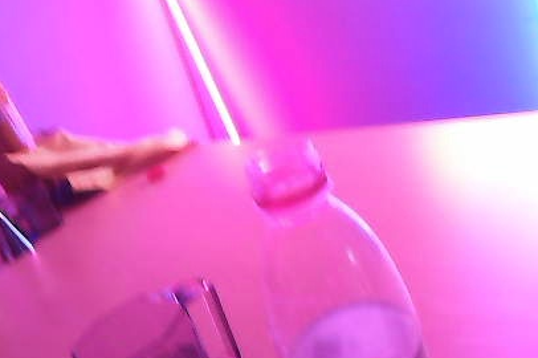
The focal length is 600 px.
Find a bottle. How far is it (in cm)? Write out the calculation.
Position in the image: (345, 325)
Edge pixels: (275, 341), (410, 299)
Apparent span = √((410 - 275)² + (341 - 299)²) = 141 px
Actual span ≈ 6.3 cm
Distance = focal length · actual span / apparent span = 600 · 6.3 / 141 = 26.8 cm
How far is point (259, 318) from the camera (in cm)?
56.5
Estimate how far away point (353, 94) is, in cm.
237.1
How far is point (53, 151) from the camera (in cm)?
111.9
